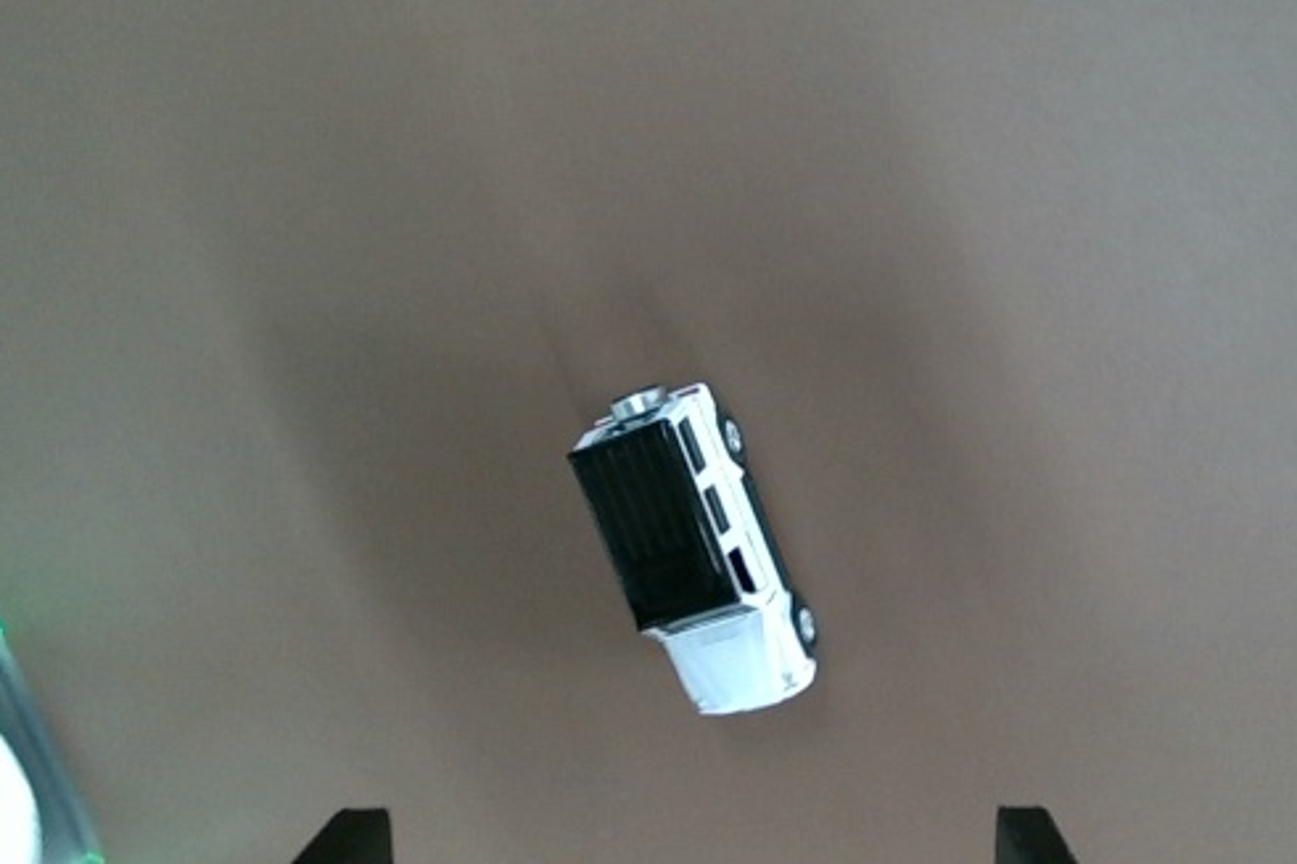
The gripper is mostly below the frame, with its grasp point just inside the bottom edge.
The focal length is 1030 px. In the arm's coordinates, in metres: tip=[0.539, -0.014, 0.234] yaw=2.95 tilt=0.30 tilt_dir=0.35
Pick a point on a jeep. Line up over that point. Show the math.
Jeep: pixel (696, 548)
Where the gripper would land: (890, 460)
Offset right in the image: about -0.063 m
Offset up in the image: about -0.023 m
Image right, in the arm's axes = (cos(yaw), sin(yaw)) = (cos(2.95), sin(2.95)) = (-0.982, 0.190)
Image up, in the arm's axes = (-sin(yaw), cos(yaw)) = (-0.190, -0.982)
Move = offset right * image right + offset up * image up = -0.063 * (-0.982, 0.190) + (-0.023) * (-0.190, -0.982) = (0.066, 0.011) m
Goal = tip + move = (0.539, -0.014) + (0.066, 0.011) = (0.605, -0.003) m
Length of the move = sqrt(0.066^2 + 0.011^2) = 0.067 m
Lined up before moving (within 0.02 m)? 0.067 >= 0.02, so no
